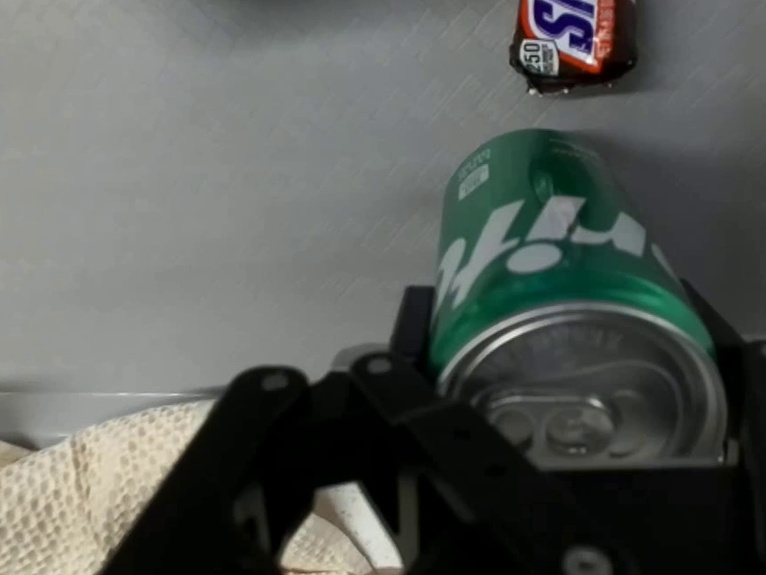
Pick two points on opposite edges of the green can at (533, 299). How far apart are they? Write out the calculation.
Physical span ~ 5.1 cm
Edges: (435, 304), (684, 293)
Apparent span = sqrt((684 - 435)**2 + (304 - 293)**2) = 249 px
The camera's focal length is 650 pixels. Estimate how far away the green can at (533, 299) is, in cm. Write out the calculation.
Distance from the camera = focal length * physical span / apparent span = 650 * 5.1 / 249 = 13.3 cm
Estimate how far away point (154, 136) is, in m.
0.232
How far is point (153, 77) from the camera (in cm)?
22.3
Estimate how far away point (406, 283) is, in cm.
24.1
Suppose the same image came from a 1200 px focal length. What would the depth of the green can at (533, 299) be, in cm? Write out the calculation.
Distance from the camera = focal length * physical span / apparent span = 1200 * 5.1 / 249 = 24.6 cm
